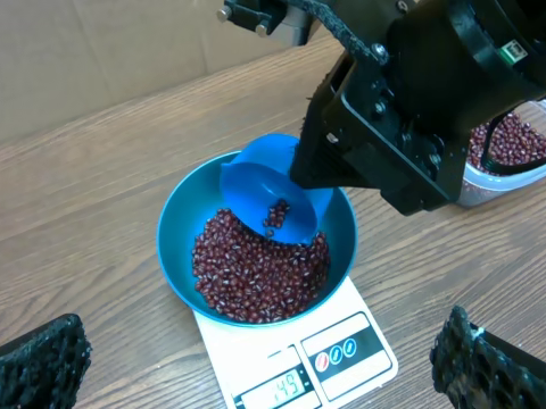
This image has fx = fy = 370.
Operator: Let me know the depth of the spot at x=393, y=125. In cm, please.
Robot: Depth: 14.5 centimetres.
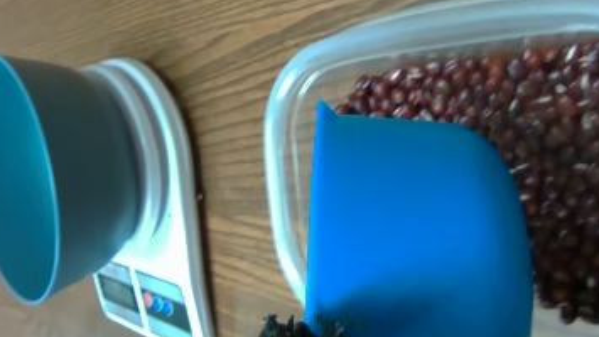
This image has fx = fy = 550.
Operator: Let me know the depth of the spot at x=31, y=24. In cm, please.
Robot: Depth: 56.5 centimetres.
